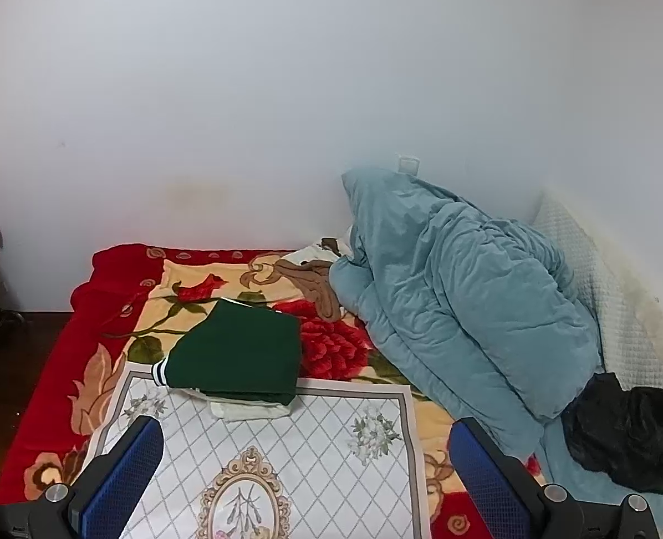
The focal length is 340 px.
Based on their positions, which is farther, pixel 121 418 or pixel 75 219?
pixel 75 219

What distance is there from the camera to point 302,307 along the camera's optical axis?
138.5cm

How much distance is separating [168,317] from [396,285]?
0.916 meters

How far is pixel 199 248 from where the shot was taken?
158.7 cm

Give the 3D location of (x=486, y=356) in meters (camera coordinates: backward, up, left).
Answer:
(-1.029, -0.274, -0.525)

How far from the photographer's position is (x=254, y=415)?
3.167 feet

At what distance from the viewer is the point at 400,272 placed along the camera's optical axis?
1282mm

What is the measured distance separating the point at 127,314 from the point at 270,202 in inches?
31.53

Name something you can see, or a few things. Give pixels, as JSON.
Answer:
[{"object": "green garment", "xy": [236, 357]}]

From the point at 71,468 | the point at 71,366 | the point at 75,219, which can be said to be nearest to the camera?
the point at 71,468

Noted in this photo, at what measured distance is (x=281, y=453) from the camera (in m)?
0.879

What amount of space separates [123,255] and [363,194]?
116.6 centimetres

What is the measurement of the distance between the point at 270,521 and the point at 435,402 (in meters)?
0.685

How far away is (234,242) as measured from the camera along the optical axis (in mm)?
1605

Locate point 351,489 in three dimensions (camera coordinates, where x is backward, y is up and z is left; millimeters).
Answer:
(-809, -613, -65)

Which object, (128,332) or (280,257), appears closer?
(128,332)

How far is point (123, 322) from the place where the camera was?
1187 mm

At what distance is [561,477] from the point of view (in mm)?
816
